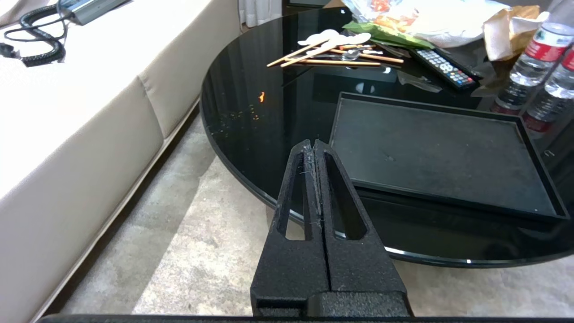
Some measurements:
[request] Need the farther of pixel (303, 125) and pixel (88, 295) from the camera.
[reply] Pixel (88, 295)
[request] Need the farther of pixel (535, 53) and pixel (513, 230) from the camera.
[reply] Pixel (535, 53)
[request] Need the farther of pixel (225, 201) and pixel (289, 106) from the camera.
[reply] Pixel (225, 201)
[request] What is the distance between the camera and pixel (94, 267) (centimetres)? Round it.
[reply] 88 centimetres
